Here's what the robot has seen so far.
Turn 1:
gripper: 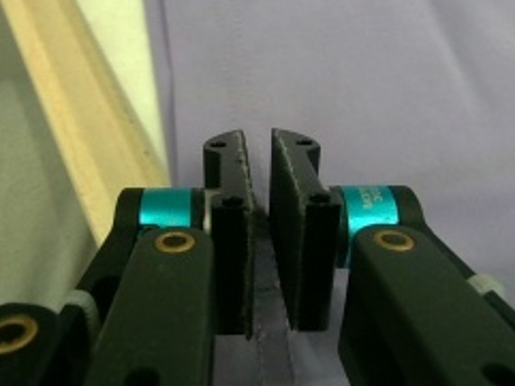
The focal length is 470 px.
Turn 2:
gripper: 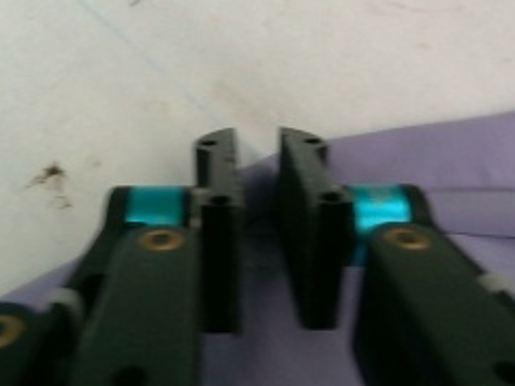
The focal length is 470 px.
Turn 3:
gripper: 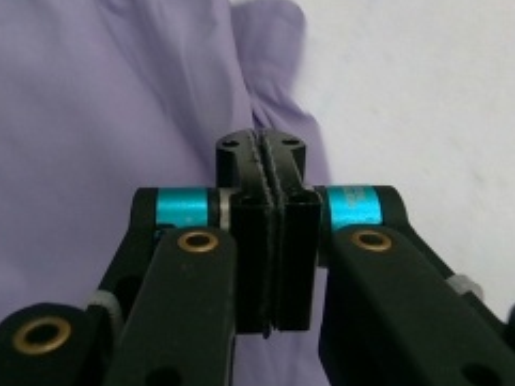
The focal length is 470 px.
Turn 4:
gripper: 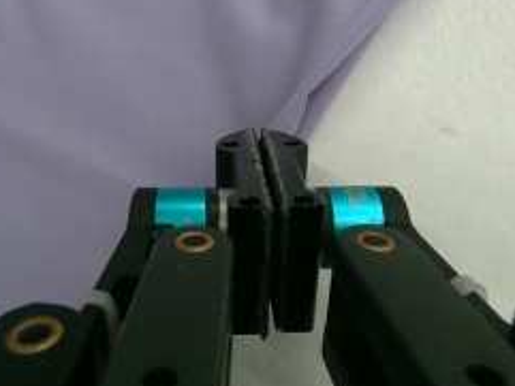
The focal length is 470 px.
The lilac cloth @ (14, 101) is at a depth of 128 mm.
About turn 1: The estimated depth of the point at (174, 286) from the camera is 67 mm.
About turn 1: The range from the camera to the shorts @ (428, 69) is 177 mm.
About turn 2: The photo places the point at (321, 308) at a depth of 87 mm.
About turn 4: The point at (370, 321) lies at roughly 63 mm from the camera.
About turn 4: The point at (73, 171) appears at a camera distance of 119 mm.
